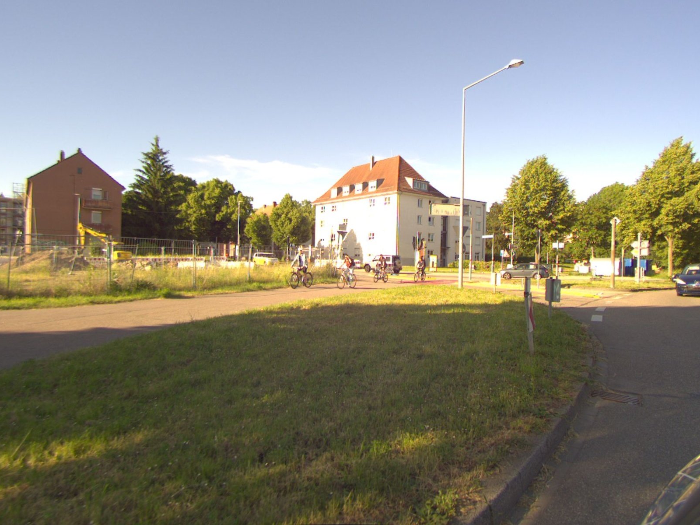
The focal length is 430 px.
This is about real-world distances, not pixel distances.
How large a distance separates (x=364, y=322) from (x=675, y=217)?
125ft

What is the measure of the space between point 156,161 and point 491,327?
229 feet

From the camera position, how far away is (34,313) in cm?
994

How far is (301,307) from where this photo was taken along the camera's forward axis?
1185 centimetres

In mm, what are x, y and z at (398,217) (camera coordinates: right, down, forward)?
(7648, -6798, 68368)

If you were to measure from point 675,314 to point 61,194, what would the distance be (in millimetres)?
58669

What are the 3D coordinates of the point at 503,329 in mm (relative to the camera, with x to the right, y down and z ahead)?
(2797, 1179, 7992)

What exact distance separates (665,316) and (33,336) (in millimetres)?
14437

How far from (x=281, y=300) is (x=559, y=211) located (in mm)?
37557

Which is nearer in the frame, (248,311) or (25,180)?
(248,311)

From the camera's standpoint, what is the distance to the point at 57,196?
50.6m

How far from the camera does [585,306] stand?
47.4 feet

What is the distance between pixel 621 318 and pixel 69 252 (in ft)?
175

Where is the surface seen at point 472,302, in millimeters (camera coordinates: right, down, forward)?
(3651, 1154, 13073)

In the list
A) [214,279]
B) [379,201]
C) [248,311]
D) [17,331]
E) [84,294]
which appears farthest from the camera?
[379,201]

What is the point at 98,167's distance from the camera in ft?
174

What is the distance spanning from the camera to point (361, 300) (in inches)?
545

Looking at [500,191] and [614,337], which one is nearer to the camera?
[614,337]

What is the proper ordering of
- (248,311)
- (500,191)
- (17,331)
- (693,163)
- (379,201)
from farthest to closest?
(379,201)
(500,191)
(693,163)
(248,311)
(17,331)

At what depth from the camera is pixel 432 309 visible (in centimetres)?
1168

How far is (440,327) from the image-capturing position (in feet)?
27.9

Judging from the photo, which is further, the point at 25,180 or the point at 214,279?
the point at 25,180

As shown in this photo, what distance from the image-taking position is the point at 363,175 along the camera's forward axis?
79.4 meters
